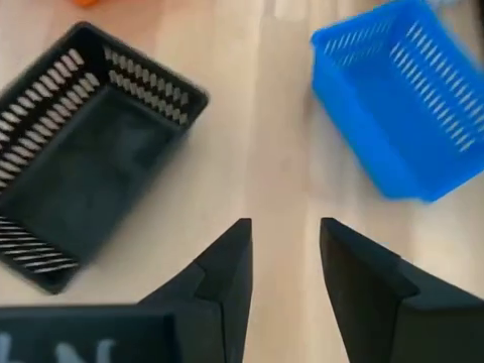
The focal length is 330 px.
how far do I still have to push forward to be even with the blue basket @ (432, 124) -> Approx. 206 millimeters.
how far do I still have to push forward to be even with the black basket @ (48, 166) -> Approx. 136 millimeters.
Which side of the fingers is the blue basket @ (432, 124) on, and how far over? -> Right: 152 millimeters.
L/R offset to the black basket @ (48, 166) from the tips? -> Left: 167 millimeters.
